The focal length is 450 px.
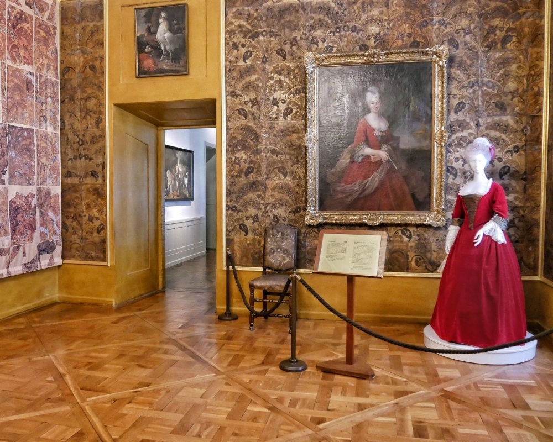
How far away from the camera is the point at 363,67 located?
524cm

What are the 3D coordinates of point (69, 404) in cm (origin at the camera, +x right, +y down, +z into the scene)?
(-147, 130, 318)

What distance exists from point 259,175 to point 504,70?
3.02 metres

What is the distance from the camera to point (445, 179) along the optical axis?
5121 mm

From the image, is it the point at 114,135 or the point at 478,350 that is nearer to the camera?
the point at 478,350

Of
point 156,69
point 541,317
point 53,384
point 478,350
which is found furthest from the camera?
point 156,69

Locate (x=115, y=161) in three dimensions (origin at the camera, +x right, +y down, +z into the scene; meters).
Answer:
(-2.16, -0.81, 6.03)

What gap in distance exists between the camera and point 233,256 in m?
5.68

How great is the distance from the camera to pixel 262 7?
5484mm

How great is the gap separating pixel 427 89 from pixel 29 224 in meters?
5.08

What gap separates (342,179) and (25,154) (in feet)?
12.8

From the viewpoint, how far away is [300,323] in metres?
5.33

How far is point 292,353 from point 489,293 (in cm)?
187

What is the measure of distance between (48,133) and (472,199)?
522 centimetres

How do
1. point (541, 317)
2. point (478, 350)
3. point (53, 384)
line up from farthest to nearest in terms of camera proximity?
point (541, 317) → point (53, 384) → point (478, 350)

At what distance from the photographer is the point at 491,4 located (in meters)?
4.98

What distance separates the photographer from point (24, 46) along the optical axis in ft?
18.0

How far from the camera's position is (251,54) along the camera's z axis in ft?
18.2

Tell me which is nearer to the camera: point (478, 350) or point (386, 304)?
point (478, 350)

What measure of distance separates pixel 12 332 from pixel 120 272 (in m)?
1.56

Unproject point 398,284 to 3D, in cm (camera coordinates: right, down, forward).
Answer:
(145, 75, 530)

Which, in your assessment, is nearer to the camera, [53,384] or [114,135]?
[53,384]

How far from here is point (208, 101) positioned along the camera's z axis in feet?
19.0
